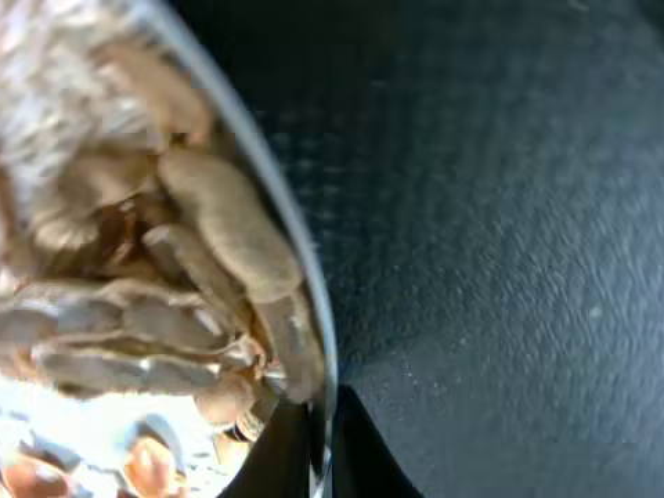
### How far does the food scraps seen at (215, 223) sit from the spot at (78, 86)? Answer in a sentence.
My estimate is 3.2 cm.

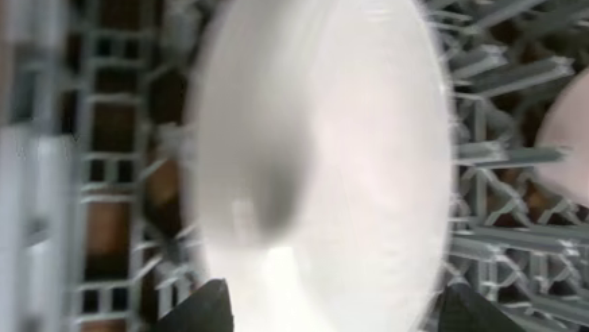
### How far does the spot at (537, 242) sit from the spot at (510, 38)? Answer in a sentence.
My estimate is 16.6 cm.

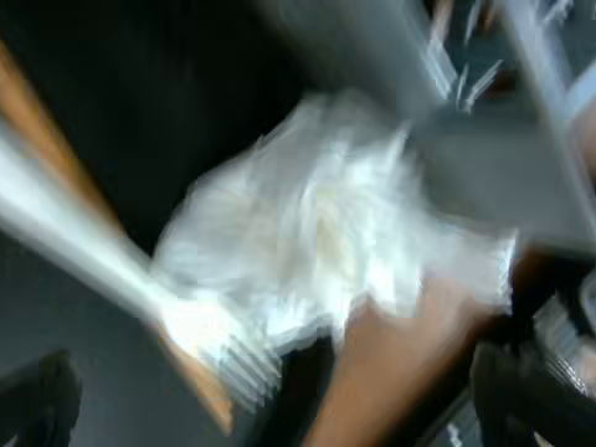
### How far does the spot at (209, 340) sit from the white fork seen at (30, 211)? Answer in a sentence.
My estimate is 8.7 cm.

